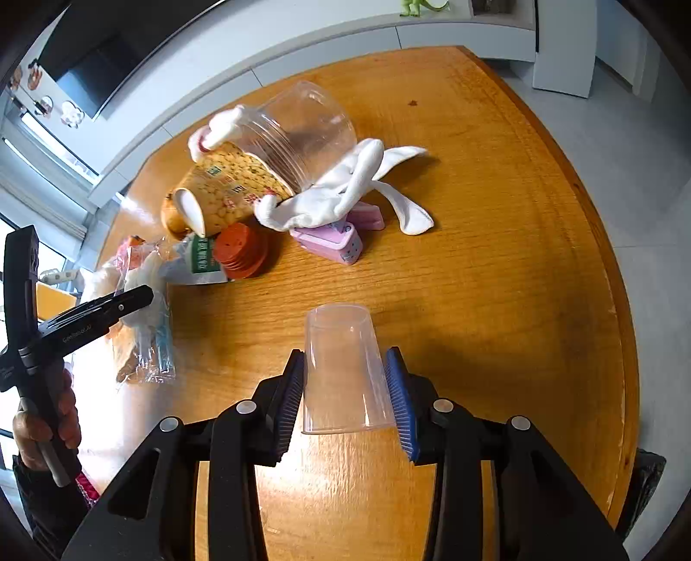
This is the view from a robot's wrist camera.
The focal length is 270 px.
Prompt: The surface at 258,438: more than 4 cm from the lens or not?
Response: yep

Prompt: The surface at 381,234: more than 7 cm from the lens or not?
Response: yep

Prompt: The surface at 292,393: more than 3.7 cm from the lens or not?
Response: yep

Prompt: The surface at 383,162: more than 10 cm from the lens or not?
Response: yep

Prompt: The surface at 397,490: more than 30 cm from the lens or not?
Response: nope

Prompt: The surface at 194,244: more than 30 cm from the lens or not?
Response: nope

